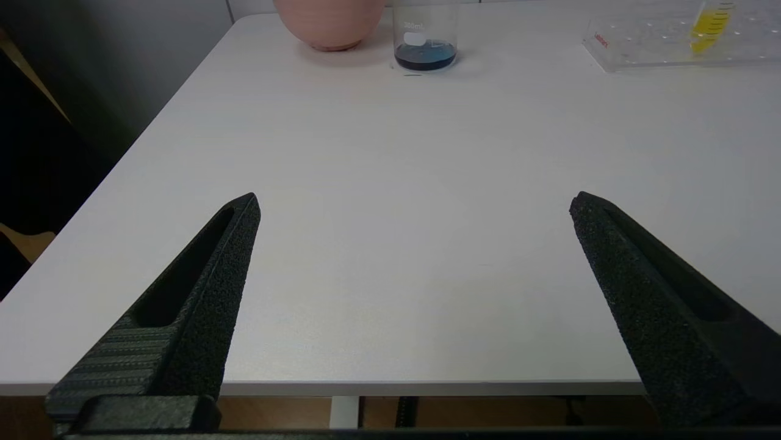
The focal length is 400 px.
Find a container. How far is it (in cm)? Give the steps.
Pixel: (435, 37)
Endpoints: (394, 35), (456, 35)
Apparent size = 456 - 394 = 62 px
True size ≈ 7.0 cm
Depth = focal length * true size / apparent size = 400 * 7.0 / 62 = 45.2 cm
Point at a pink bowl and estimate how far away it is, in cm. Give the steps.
Pixel: (329, 23)
Endpoints: (285, 25), (376, 25)
Apparent size = 376 - 285 = 91 px
True size ≈ 11.2 cm
Depth = focal length * true size / apparent size = 400 * 11.2 / 91 = 49.2 cm
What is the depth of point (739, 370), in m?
0.064
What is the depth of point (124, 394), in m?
0.061
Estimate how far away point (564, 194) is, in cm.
29.9
